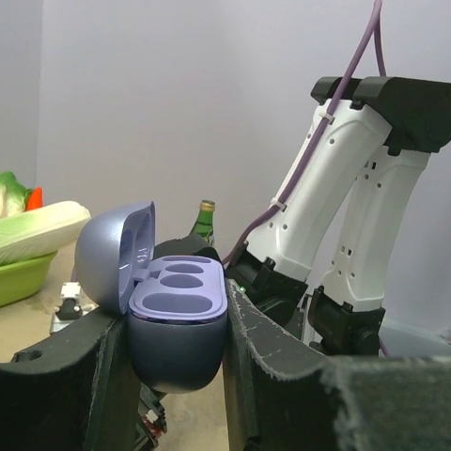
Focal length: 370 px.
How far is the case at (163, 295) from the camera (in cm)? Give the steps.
Actual size ~ 5.9 cm
Edge pixels: (110, 211), (214, 375)
Size in pixels = sqrt((214 - 110)**2 + (375 - 211)**2) = 194 px
Depth = focal length * actual size / size in pixels = 370 * 5.9 / 194 = 11.3 cm
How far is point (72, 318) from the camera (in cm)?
35.7
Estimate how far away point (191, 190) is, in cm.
82.1
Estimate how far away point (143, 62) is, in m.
0.791
